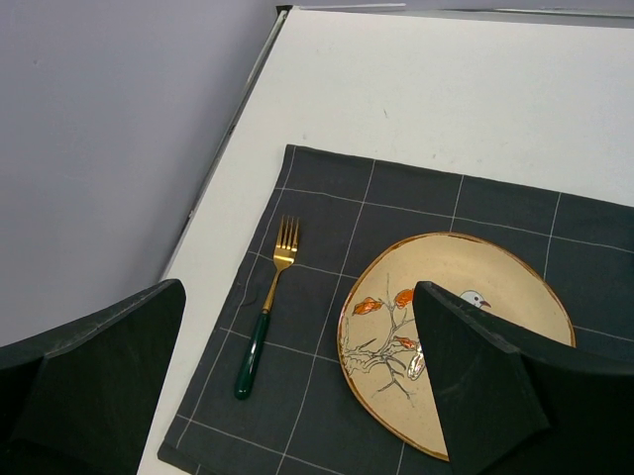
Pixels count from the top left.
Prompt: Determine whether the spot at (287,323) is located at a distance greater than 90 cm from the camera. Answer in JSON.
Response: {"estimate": false}

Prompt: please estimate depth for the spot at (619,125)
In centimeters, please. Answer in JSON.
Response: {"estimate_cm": 43.1}

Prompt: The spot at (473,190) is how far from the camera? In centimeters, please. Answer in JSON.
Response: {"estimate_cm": 41.8}

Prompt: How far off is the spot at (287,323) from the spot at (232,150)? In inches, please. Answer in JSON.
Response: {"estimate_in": 9.7}

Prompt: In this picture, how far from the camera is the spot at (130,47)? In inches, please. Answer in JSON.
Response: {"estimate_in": 14.7}

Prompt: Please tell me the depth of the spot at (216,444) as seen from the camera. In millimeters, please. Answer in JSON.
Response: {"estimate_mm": 351}

